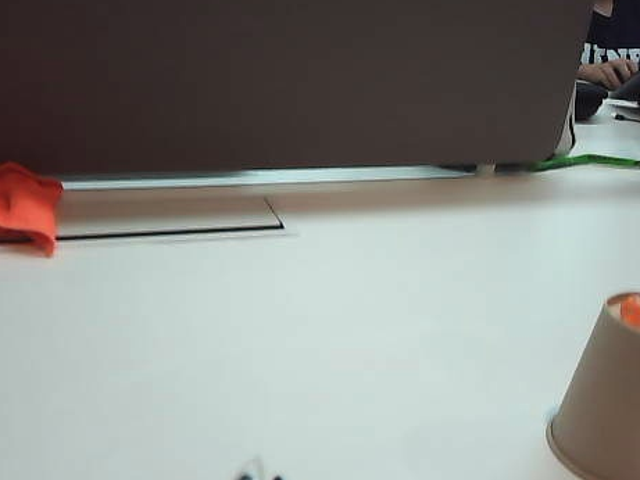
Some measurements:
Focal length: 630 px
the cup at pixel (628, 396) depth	324 millimeters
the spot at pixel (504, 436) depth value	372 millimeters
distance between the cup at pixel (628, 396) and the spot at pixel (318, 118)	483 millimeters
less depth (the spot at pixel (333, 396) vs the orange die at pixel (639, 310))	The orange die at pixel (639, 310)
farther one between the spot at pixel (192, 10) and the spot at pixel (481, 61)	The spot at pixel (481, 61)
